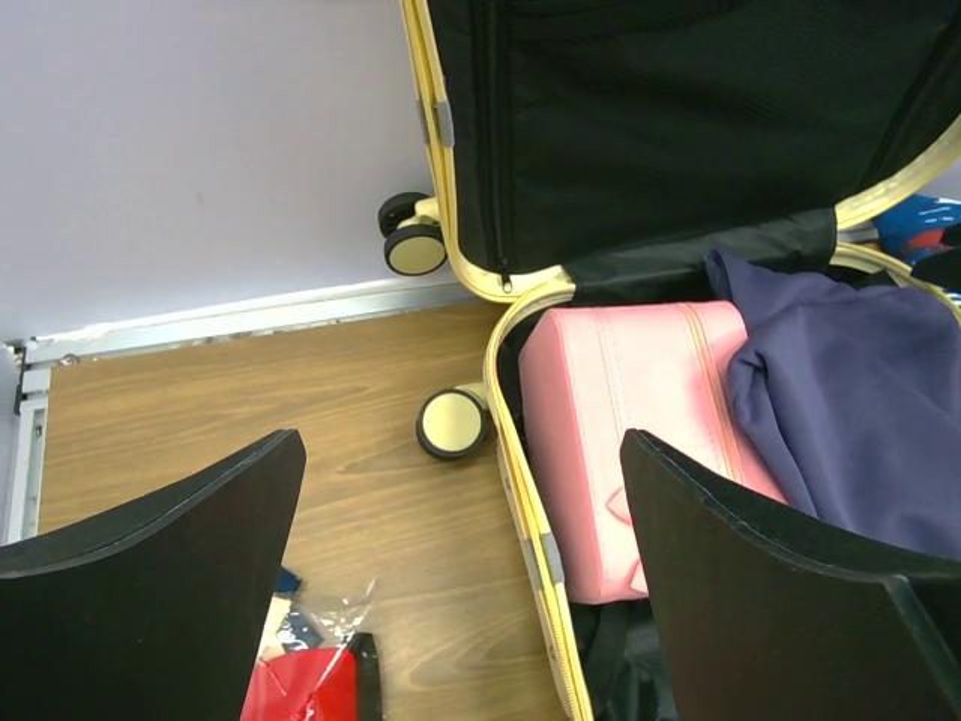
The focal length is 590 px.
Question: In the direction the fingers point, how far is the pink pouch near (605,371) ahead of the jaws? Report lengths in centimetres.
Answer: about 16.0 centimetres

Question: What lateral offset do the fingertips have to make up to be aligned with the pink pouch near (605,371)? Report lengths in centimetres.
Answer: 8.5 centimetres to the right

